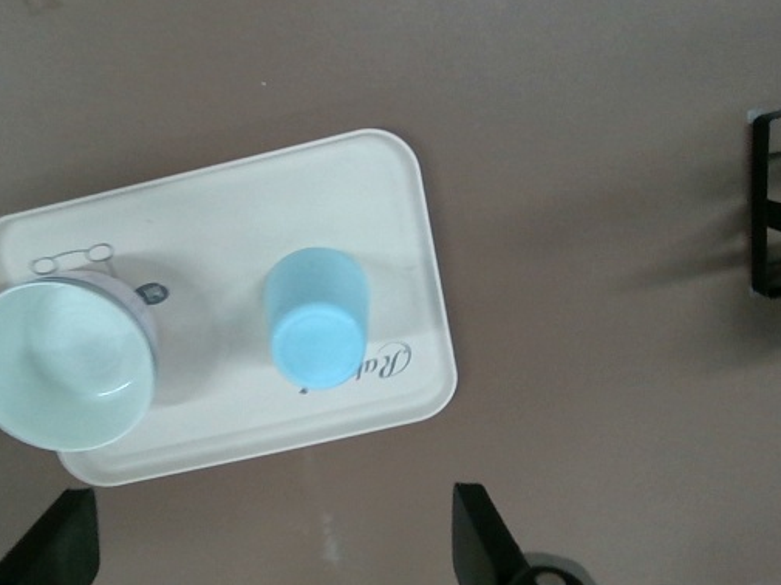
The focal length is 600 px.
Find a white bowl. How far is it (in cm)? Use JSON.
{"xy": [59, 364], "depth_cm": 41.9}
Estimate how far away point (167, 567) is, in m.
0.50
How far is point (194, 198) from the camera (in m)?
0.40
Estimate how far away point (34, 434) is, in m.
0.40
